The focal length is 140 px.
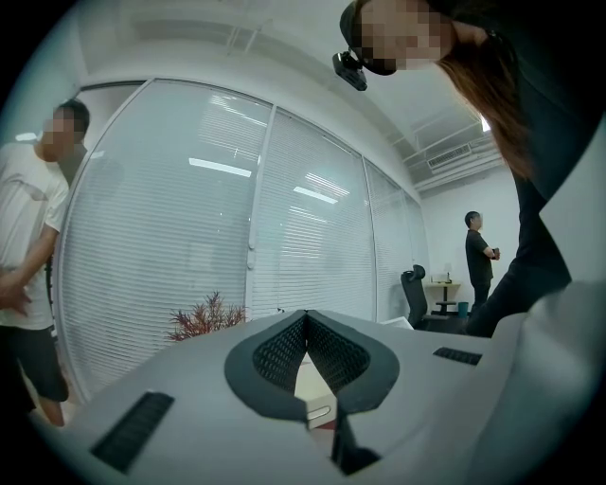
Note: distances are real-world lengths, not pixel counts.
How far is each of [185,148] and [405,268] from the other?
2374 millimetres

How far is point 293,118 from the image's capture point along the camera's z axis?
0.985 meters

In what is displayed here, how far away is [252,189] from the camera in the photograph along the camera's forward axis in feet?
2.399

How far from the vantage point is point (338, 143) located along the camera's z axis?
125.2 cm

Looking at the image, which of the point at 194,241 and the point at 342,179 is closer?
the point at 194,241

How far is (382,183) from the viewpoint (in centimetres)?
160.4

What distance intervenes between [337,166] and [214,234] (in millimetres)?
1104

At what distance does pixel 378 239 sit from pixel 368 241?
6.69 inches

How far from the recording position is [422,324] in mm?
1090

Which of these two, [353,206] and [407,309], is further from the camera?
[407,309]

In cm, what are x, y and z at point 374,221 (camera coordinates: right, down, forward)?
(69.3, -20.4, 132.2)

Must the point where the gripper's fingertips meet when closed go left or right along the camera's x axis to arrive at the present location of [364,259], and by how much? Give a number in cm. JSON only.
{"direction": "right", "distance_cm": 49.1}

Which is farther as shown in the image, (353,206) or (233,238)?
(353,206)

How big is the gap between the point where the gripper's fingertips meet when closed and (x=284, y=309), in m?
0.697

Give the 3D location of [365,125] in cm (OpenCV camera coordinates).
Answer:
(94.8, -182.5, 177.2)

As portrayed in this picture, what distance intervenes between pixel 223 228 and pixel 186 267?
0.248m

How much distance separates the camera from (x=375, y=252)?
1236 mm

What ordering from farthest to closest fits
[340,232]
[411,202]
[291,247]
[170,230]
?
[411,202]
[340,232]
[291,247]
[170,230]

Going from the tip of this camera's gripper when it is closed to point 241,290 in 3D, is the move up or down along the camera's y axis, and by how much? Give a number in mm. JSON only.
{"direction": "down", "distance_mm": 180}

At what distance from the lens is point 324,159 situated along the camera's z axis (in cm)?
108.0

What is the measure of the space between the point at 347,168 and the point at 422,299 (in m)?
1.614

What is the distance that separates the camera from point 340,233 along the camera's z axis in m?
1.030

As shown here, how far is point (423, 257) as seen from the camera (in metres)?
2.187

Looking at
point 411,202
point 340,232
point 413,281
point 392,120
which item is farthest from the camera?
point 411,202

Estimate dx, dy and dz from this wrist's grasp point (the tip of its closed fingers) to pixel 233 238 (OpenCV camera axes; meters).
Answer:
(-0.351, -0.071, 0.539)

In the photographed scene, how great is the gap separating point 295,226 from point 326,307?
0.546 meters

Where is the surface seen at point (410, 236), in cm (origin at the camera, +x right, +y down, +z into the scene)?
(160.8, -8.3, 187.7)
